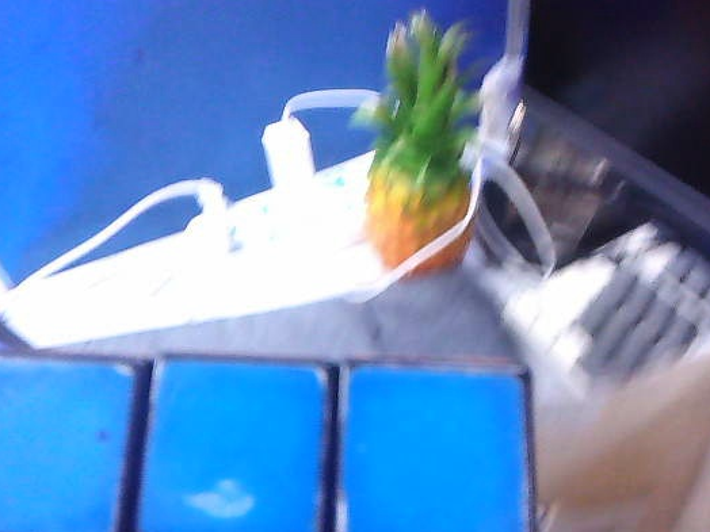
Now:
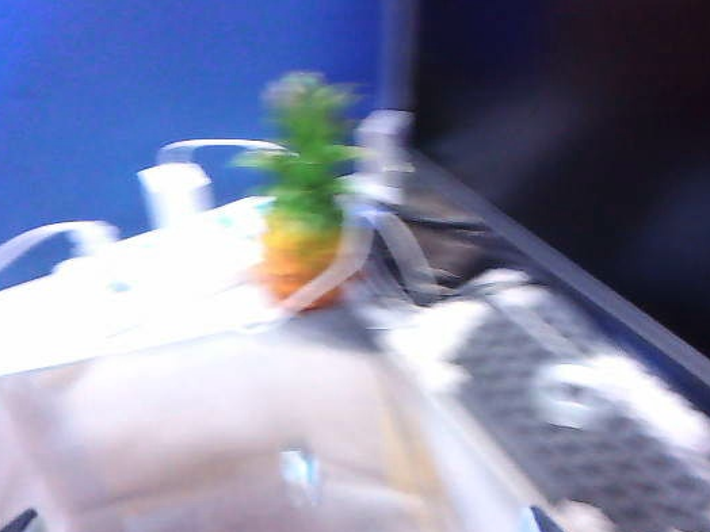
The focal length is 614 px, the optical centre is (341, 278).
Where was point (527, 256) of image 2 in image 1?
[674, 211]
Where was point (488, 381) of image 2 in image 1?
[620, 349]
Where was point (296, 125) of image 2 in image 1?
[411, 76]
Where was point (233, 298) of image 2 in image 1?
[345, 258]
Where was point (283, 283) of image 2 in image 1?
[399, 244]
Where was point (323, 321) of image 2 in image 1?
[440, 285]
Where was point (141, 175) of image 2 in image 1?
[255, 136]
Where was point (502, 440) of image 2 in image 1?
hidden
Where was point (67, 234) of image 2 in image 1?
[187, 196]
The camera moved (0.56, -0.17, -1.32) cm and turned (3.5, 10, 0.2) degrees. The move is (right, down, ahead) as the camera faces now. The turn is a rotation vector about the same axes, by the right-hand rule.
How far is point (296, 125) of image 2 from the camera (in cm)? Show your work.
In image 1: (411, 76)
Lens distortion: small
Without the rotation = (411, 76) rotated by (-3.5, -10, -0.2) degrees = (303, 118)
Disparity in x = 303 − 296 = 7 px, too small to triangulate
Estimated depth ≈ 47.7 cm
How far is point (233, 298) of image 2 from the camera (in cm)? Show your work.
In image 1: (345, 258)
Lens distortion: small
Without the rotation = (345, 258) rotated by (-3.5, -10, -0.2) degrees = (237, 296)
Disparity in x = 237 − 233 = 4 px, too small to triangulate
Estimated depth ≈ 61.4 cm
